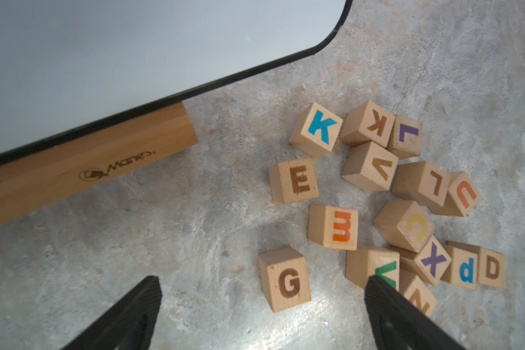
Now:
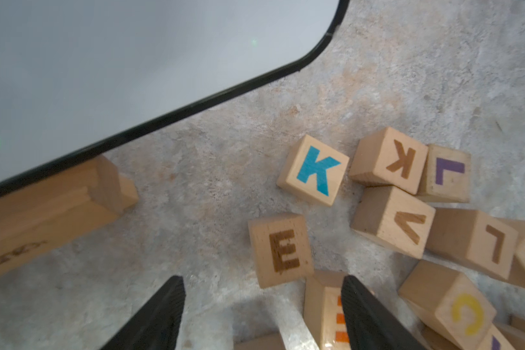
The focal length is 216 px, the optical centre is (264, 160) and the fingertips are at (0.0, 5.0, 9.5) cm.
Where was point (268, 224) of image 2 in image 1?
[289, 161]
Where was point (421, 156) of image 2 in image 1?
[390, 121]
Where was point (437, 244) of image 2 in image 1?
[399, 188]
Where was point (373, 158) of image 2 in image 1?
[358, 121]
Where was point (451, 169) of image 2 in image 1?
[409, 132]
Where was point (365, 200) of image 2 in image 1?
[351, 155]
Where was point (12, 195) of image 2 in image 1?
[129, 121]
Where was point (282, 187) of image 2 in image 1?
[292, 143]
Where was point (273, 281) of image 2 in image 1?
[292, 199]
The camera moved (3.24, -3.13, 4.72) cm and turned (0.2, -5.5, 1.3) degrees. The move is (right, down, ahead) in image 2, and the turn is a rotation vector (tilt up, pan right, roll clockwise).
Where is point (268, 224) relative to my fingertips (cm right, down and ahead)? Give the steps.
Match in image 1: (289, 161)
Lens distortion: small
With the camera's turn undone = (289, 161) rotated by (-0.2, 5.5, -1.3) degrees = (310, 161)
Parallax in y = 161 − 224 = -63 px
Pixels from centre = 161 − 160 = 1 px
Depth = (focal length × move down − pixels from centre × move ahead) ÷ parallax = (216 × (-3.13) − 1 × 4.72) ÷ (-63) = (-676.08 − 4.72) ÷ (-63) = -680.8 ÷ (-63) = 10.8 cm
Right of the camera ≈ 0.2 cm
Down from the camera ≈ 3.0 cm
Offset = (right, down, depth) − fingertips = (0.2, 3.0, 10.8) − (0.0, 5.0, 9.5) = (0.2, -2.0, 1.3) cm
Between the fingers? no
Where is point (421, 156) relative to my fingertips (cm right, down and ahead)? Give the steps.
Match in image 1: (390, 121)
Lens distortion: small, but non-square pixels can throw off triangulation
Depth by eye ≈ 13.2 cm
Right of the camera = (x − centre x) × depth ÷ focal length = (421 − 264) × 13.2 ÷ 216 = 9.6 cm
Down from the camera = (y − centre y) × depth ÷ focal length = (156 − 160) × 13.2 ÷ 216 = -0.2 cm
Offset = (right, down, depth) − fingertips = (9.6, -0.2, 13.2) − (0.0, 5.0, 9.5) = (9.6, -5.2, 3.7) cm
Between the fingers? no
